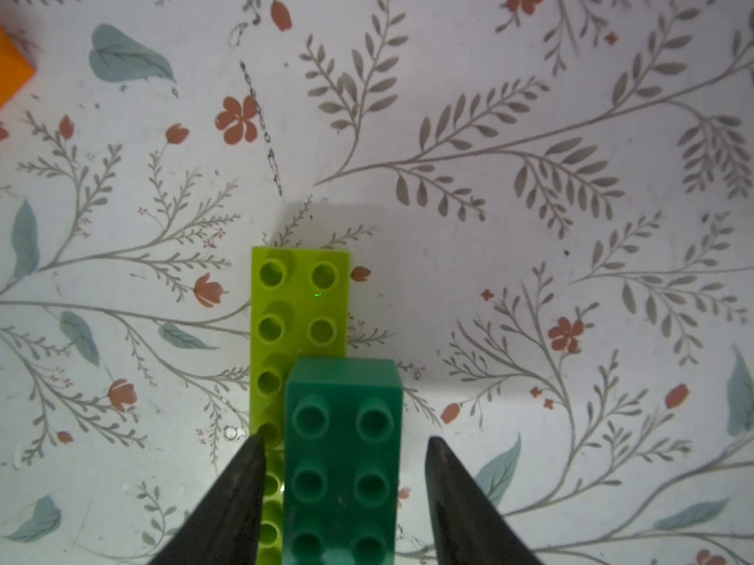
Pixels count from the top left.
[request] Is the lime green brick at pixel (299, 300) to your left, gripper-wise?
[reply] Yes.
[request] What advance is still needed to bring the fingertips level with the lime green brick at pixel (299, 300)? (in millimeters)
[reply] 24mm.
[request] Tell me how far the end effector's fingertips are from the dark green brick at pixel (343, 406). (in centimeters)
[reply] 2cm.
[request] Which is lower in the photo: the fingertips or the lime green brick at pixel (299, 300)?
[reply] The fingertips.
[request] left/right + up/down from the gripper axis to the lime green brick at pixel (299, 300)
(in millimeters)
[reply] 15mm left; 37mm up.
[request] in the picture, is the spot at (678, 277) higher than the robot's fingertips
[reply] Yes.
